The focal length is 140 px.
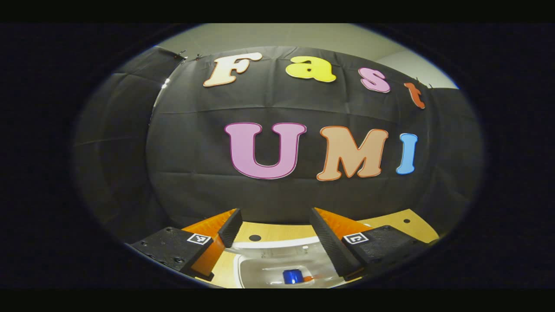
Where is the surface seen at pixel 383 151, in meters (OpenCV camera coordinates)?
(0.514, -0.033, 0.514)

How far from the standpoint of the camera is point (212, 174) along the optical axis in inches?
21.75

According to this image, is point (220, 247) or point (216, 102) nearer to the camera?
point (220, 247)

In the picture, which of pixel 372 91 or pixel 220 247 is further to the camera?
pixel 372 91

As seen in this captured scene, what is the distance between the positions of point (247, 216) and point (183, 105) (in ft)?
2.284

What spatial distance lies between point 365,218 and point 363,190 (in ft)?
0.782

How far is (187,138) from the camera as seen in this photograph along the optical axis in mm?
520

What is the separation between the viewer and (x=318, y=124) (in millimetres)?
510

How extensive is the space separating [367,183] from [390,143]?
25.6 cm

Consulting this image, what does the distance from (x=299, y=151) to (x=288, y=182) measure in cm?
15.8

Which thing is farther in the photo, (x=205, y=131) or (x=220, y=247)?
(x=205, y=131)

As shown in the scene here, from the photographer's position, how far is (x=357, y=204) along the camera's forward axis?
580 mm

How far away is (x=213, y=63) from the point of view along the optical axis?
1.651 ft

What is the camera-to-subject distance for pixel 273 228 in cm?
59.1

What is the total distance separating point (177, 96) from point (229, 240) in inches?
29.38

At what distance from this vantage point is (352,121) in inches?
19.71

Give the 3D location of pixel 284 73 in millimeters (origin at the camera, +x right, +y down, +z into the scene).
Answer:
(30, -430, 504)

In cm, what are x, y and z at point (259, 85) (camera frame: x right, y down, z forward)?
(-7.5, -35.1, 50.7)

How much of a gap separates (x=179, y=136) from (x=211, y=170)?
9.77 inches

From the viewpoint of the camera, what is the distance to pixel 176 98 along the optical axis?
487mm

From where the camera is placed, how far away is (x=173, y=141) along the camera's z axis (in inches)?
20.26
